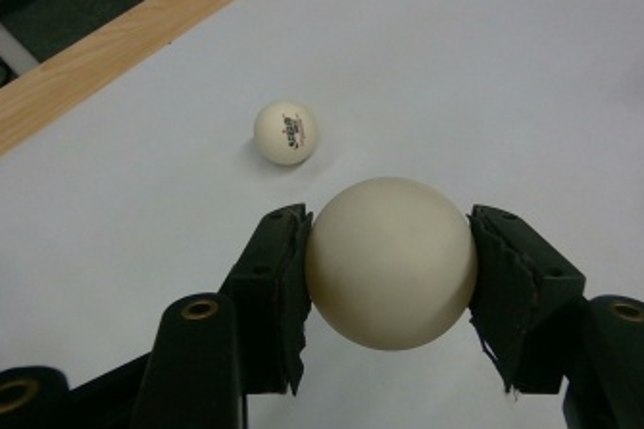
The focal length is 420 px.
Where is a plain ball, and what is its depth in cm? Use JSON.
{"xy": [391, 262], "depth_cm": 8.5}
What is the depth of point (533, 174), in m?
0.27
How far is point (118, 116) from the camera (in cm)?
30.5
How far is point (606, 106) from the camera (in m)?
0.29
